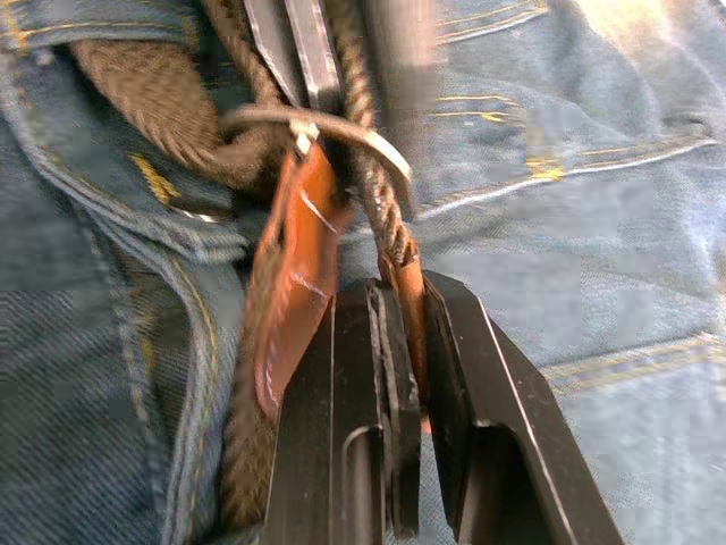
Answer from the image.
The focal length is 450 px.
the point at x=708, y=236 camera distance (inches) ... 8.8
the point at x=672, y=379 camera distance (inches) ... 7.4
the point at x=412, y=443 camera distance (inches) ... 2.5
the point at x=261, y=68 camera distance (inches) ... 3.7
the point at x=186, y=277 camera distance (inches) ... 3.8
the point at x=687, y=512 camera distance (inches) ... 6.7
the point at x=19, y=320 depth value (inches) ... 3.6
